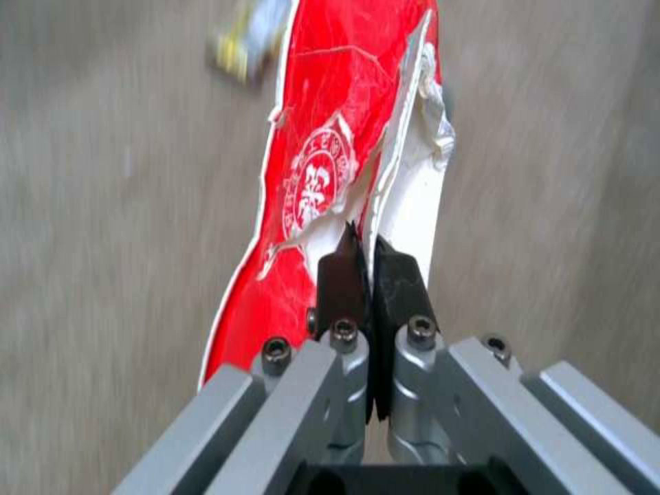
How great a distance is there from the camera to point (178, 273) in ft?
1.00

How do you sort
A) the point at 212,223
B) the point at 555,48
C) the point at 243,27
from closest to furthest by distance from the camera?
the point at 212,223
the point at 243,27
the point at 555,48

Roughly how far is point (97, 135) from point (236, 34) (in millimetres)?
175

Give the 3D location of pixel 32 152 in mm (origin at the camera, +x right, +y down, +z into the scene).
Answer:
(-282, -68, 314)

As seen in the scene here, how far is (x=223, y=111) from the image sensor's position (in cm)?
37.8

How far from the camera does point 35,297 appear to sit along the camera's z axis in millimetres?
274

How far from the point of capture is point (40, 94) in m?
0.34

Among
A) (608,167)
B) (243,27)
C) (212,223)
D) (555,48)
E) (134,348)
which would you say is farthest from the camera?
(555,48)

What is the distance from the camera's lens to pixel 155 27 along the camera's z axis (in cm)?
39.8

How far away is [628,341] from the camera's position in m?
0.39

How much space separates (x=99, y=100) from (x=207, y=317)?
0.22 m

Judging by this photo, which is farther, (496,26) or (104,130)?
(496,26)

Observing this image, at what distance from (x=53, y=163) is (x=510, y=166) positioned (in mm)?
523

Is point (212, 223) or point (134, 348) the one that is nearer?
point (134, 348)

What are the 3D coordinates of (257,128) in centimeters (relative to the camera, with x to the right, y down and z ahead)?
(-8.4, -10.3, 38.0)

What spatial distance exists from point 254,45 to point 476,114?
30.7 centimetres

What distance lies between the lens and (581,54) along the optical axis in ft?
1.91

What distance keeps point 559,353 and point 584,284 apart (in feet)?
0.29

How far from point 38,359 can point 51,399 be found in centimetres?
2.7

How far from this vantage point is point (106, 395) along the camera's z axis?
0.26 metres

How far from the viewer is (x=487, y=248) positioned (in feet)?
1.29

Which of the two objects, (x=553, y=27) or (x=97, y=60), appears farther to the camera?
(x=553, y=27)

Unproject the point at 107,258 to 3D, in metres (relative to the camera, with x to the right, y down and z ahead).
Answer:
(-0.199, 0.006, 0.297)
